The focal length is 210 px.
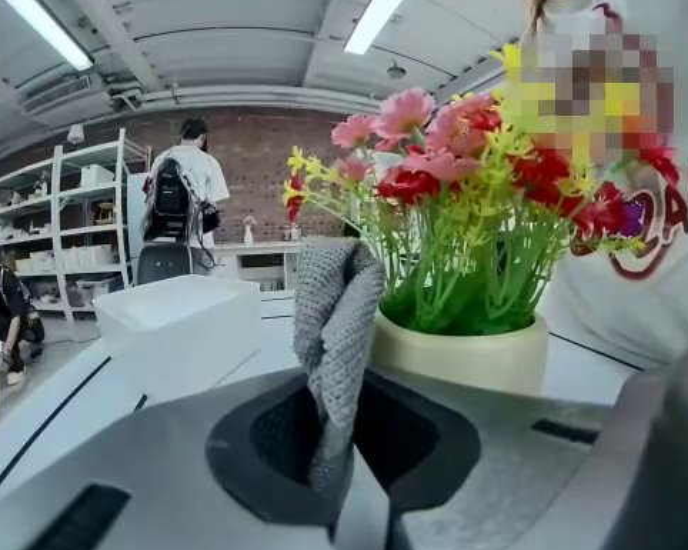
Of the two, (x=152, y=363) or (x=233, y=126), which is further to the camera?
(x=233, y=126)

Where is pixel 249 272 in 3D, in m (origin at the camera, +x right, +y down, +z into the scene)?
(-1.191, -0.025, 2.561)

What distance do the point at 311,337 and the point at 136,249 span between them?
261.1 centimetres

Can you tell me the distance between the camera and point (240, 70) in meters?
1.80

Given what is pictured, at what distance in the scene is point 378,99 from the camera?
105.66 inches

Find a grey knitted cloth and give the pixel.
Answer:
(339, 317)

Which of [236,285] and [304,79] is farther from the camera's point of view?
[304,79]

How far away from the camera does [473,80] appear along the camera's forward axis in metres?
1.81

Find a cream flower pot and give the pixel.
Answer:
(461,356)

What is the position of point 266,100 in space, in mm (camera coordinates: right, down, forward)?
(-942, -2134, 2062)

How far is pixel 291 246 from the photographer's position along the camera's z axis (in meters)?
2.30

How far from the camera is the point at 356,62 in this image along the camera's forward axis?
1866mm

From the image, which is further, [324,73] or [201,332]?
[324,73]

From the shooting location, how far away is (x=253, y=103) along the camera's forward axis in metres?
2.05

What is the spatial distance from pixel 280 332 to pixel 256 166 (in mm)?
2792

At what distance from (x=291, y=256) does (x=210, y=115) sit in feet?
7.10

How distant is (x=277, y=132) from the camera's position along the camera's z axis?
238.9 centimetres

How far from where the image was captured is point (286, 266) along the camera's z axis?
2345mm

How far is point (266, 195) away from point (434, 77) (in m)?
2.76
